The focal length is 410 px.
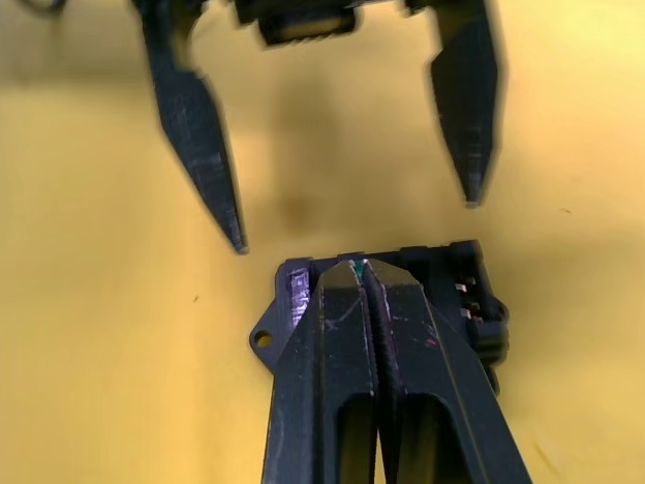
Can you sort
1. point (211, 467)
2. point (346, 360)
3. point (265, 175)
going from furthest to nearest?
point (265, 175) > point (211, 467) > point (346, 360)

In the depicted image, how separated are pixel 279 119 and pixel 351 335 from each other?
0.432 ft

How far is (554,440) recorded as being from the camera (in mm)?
114

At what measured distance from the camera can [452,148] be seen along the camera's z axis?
12.8 centimetres

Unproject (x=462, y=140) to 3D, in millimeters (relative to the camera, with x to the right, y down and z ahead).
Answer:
(43, -31, 123)

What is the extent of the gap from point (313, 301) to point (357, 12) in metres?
0.108

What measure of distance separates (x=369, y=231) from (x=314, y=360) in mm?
91

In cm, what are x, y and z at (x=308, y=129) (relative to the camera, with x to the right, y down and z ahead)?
(-0.6, -4.8, 17.3)

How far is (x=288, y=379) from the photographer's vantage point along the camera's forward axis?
0.062 meters

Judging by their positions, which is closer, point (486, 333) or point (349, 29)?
point (486, 333)

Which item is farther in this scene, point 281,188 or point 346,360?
point 281,188

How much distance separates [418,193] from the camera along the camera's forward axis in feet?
0.508

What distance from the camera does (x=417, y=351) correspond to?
6.3 cm

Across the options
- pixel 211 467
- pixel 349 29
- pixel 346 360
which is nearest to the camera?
pixel 346 360

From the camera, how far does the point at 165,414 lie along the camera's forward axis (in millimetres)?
121

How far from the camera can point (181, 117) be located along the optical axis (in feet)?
0.375

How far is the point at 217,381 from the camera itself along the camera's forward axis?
125 mm

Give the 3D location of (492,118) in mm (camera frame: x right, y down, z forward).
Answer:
(50, -37, 119)

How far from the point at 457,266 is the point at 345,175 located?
0.059 m

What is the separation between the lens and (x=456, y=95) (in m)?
0.124

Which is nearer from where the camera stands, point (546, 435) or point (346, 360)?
point (346, 360)

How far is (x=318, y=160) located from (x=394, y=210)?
0.124 feet

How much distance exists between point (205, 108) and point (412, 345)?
0.291 ft
